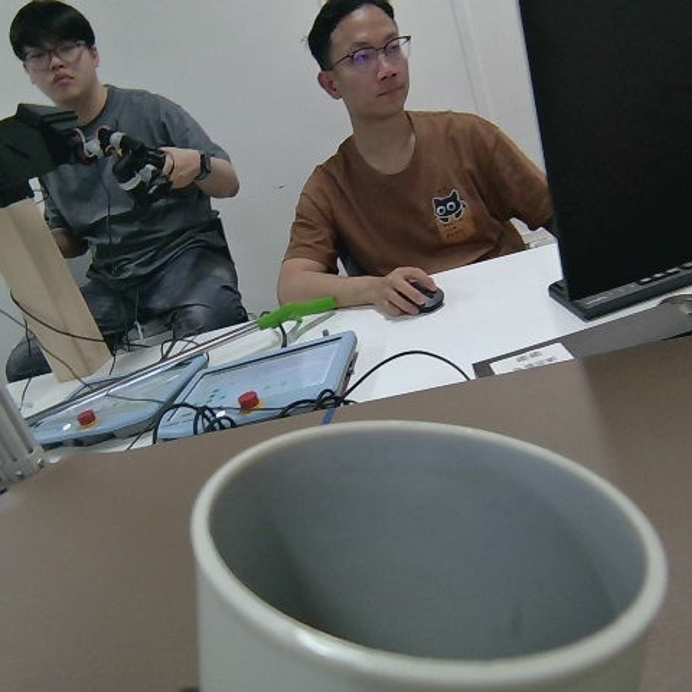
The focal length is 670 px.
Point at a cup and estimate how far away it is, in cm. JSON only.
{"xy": [388, 555], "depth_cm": 16.5}
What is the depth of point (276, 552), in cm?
15.2
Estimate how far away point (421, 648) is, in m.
0.166
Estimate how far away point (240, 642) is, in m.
0.103
